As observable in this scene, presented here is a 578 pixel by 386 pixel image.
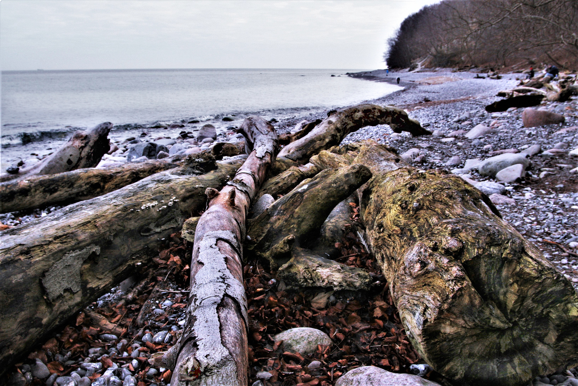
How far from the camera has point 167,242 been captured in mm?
3467

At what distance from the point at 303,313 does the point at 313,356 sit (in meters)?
0.45

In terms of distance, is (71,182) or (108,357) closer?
(108,357)

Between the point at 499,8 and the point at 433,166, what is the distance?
10.2m

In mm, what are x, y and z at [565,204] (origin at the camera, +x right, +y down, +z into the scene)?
(3898, 169, 4285)

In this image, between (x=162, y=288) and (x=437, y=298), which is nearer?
(x=437, y=298)

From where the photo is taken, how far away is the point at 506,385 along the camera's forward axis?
182 centimetres

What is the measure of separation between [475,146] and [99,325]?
26.7ft

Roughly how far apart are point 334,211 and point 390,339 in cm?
179

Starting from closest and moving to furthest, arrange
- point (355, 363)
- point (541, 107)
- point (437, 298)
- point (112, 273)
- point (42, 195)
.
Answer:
point (437, 298) < point (355, 363) < point (112, 273) < point (42, 195) < point (541, 107)

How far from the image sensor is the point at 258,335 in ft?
7.56

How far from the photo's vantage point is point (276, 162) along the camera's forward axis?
224 inches

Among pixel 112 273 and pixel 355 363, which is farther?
pixel 112 273

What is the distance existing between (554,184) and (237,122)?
1534 centimetres

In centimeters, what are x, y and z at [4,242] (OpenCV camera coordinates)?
(-224, 39, 239)

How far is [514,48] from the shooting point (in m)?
33.2

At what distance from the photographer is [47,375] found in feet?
6.81

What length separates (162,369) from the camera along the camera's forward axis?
209cm

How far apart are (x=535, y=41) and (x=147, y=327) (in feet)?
95.7

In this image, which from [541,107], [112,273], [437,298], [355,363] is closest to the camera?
[437,298]

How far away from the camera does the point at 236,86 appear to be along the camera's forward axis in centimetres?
5025

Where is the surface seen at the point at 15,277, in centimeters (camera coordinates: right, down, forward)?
(-198, 61, 220)

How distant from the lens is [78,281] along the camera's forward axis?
2535 millimetres
